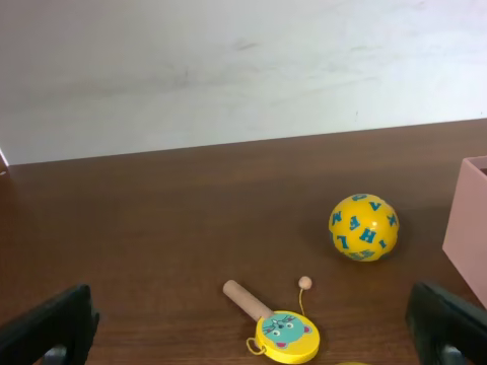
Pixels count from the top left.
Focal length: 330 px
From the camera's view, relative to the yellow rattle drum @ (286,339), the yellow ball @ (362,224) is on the right.
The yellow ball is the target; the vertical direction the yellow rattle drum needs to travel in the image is up.
